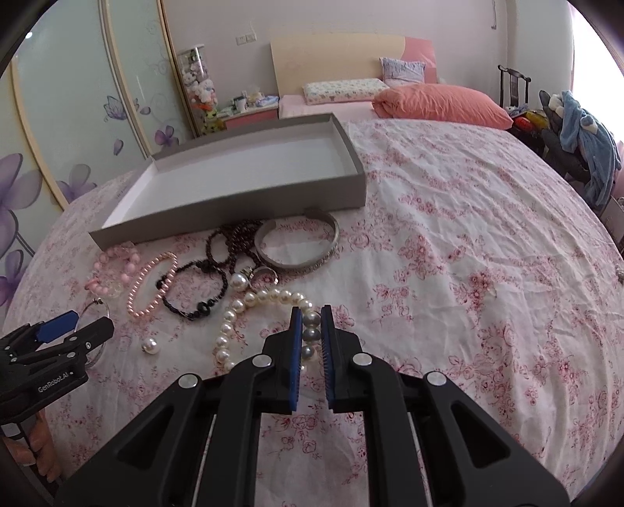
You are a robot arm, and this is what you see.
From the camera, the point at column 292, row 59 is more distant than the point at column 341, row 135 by 49.5 inches.
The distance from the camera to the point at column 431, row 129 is 13.4 inches.
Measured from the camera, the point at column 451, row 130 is 13.5 inches away.
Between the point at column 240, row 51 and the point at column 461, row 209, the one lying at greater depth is the point at column 240, row 51.
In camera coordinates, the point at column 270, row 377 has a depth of 2.8 inches.
